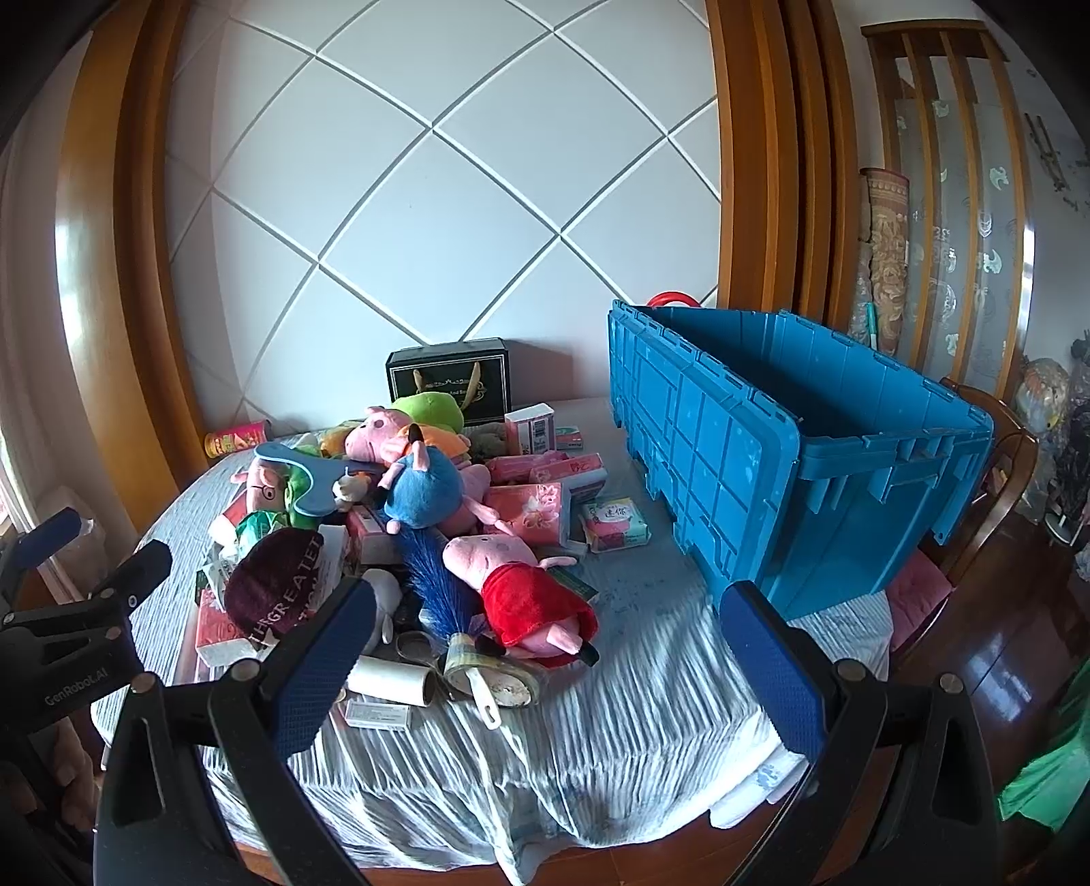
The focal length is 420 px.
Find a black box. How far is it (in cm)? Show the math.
Pixel: (433, 367)
Endpoints: (390, 392), (509, 378)
Apparent size = sqrt((509 - 390)**2 + (392 - 378)**2) = 120 px
Physical size ~ 27.7 cm
Depth = focal length * physical size / apparent size = 420 * 27.7 / 120 = 97.0 cm
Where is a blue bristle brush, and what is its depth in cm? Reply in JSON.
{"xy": [444, 595], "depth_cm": 46.5}
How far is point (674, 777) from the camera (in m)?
0.375
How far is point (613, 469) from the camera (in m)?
0.806
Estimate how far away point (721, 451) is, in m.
0.376
